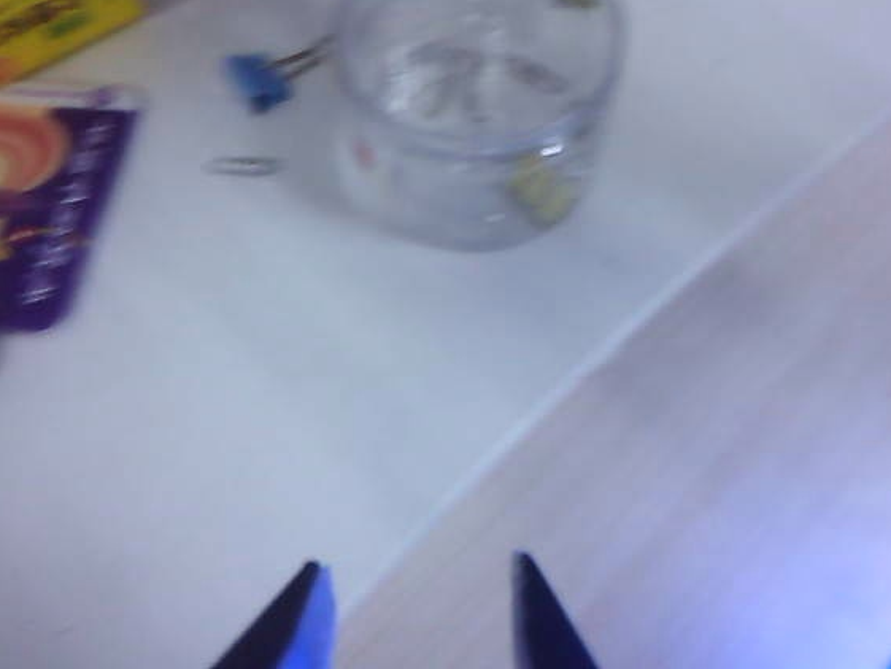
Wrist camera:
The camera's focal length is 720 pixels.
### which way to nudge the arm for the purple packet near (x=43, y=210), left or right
Left

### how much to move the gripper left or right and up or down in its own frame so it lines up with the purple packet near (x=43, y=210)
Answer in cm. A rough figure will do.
16 cm left and 3 cm down

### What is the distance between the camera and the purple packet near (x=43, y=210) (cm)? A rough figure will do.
28 cm

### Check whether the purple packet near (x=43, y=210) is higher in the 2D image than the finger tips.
Yes

